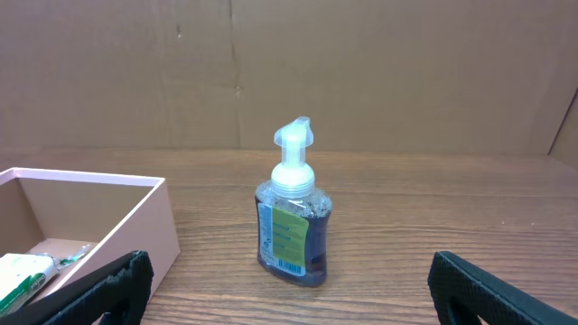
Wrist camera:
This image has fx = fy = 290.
fingertip-to-box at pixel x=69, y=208 lateral offset: 0.260 metres left
hand lateral shift for the bottle: 0.006 metres right
the box along-axis offset from fingertips: 0.217 metres
the bottle approach-axis distance ahead of gripper: 0.163 metres
